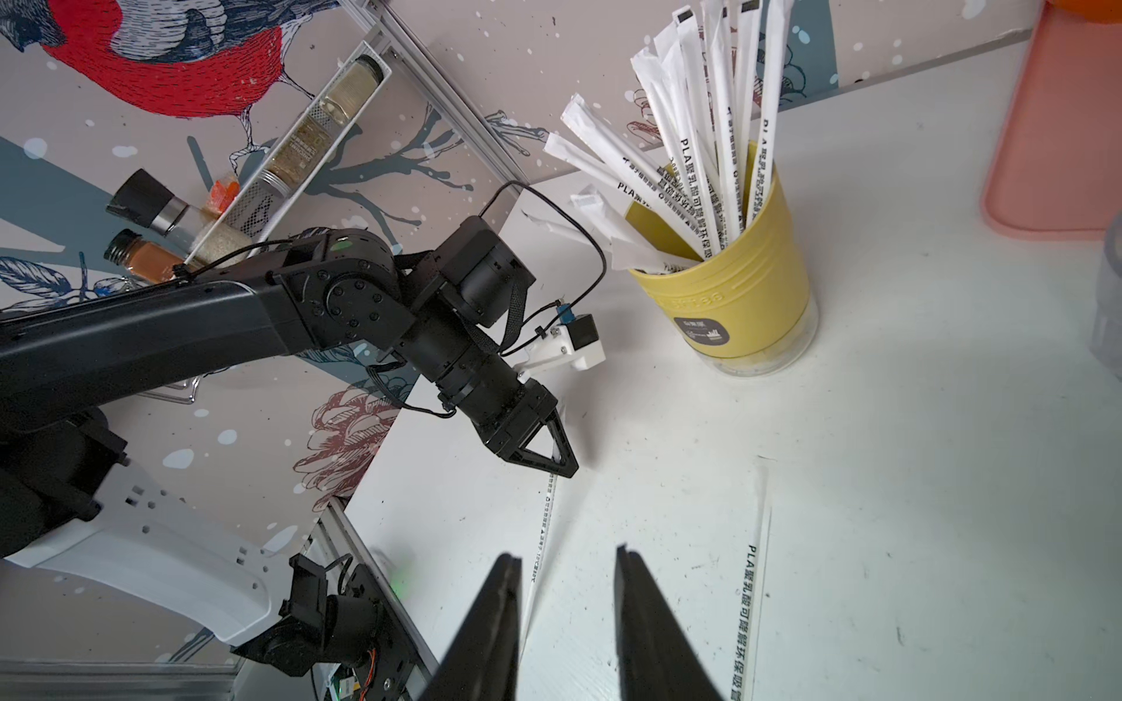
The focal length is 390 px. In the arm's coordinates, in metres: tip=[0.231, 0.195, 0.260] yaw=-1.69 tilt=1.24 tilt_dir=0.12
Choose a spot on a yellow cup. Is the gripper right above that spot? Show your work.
Yellow cup: pixel (742, 310)
Spot straight below the gripper: (791, 653)
Error right in the image ~ 0.048 m (as if seen from straight overhead; perspective puts the point's pixel left of the landing spot)
Error up in the image ~ 0.177 m
Image right, in the arm's axes = (cos(yaw), sin(yaw)) = (cos(-1.69), sin(-1.69)) = (-0.119, -0.993)
Image up, in the arm's axes = (-sin(yaw), cos(yaw)) = (0.993, -0.119)
Move = error right * image right + error up * image up = 0.048 * (-0.119, -0.993) + 0.177 * (0.993, -0.119) = (0.170, -0.069) m
New position = tip + move = (0.231, 0.195) + (0.170, -0.069) = (0.401, 0.126) m
Length of the move = sqrt(0.170**2 + (-0.069)**2) = 0.183 m
Lined up (within 0.02 m)? 0.183 >= 0.02, so no
